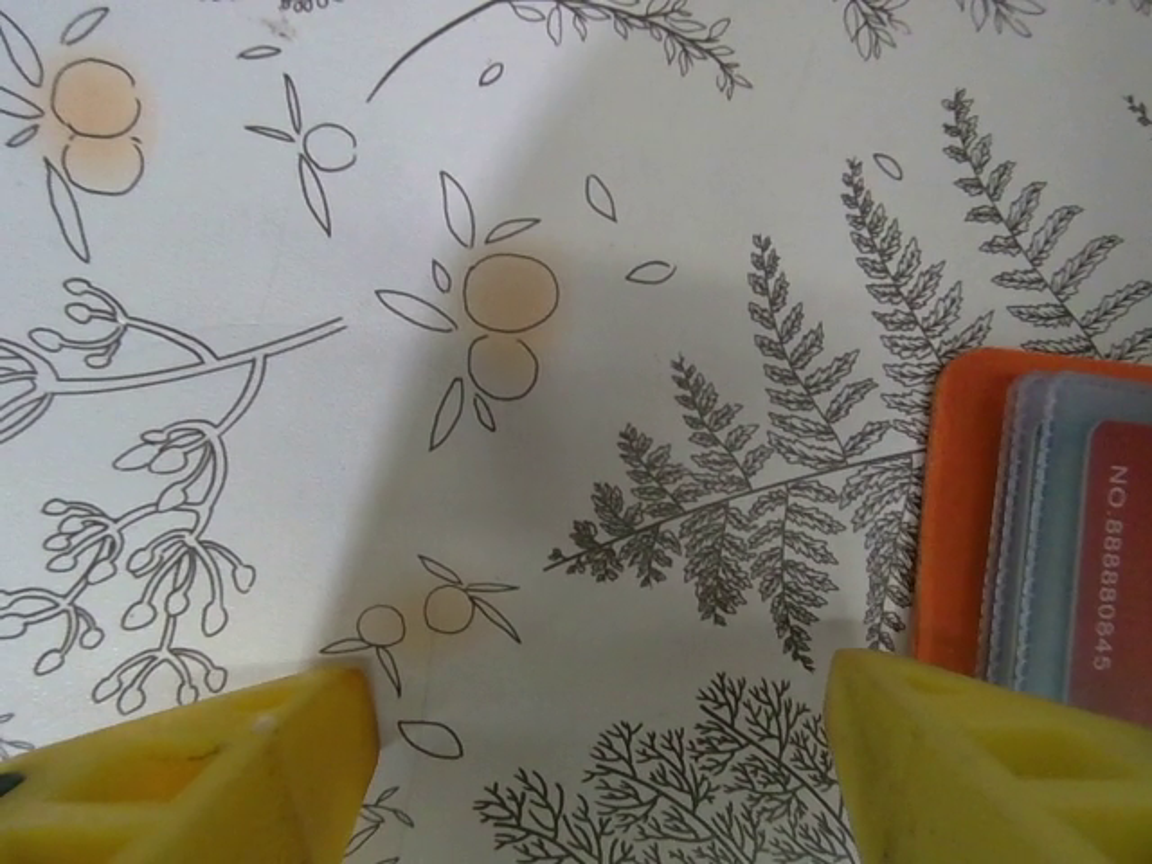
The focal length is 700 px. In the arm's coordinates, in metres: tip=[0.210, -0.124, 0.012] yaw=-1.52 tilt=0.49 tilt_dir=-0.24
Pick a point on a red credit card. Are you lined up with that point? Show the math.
Red credit card: at (1109, 675)
Spot straight below the gripper: (591, 681)
Error right in the image ≈ 0.069 m
Error up in the image ≈ 0.000 m
Image right, in the arm's axes = (cos(yaw), sin(yaw)) = (cos(-1.52), sin(-1.52)) = (0.051, -0.999)
Image up, in the arm's axes = (-sin(yaw), cos(yaw)) = (0.999, 0.051)
Move = error right × image right + error up × image up = 0.069 × (0.051, -0.999) + 0.000 × (0.999, 0.051) = (0.004, -0.069) m
Target = tip + move = (0.210, -0.124) + (0.004, -0.069) = (0.214, -0.193) m
Length of the move = √(0.004² + (-0.069)²) = 0.069 m
Lined up (within 0.02 m)? 0.069 ≥ 0.02, so no
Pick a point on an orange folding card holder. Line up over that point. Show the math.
Orange folding card holder: at (974, 386)
Spot straight below the gripper: (591, 681)
Error right in the image ≈ 0.056 m
Error up in the image ≈ 0.041 m
Image right, in the arm's axes = (cos(yaw), sin(yaw)) = (cos(-1.52), sin(-1.52)) = (0.051, -0.999)
Image up, in the arm's axes = (-sin(yaw), cos(yaw)) = (0.999, 0.051)
Move = error right × image right + error up × image up = 0.056 × (0.051, -0.999) + 0.041 × (0.999, 0.051) = (0.044, -0.054) m
Target = tip + move = (0.210, -0.124) + (0.044, -0.054) = (0.254, -0.178) m
Length of the move = √(0.044² + (-0.054)²) = 0.070 m
Already lined up (within 0.02 m)? 0.070 ≥ 0.02, so no
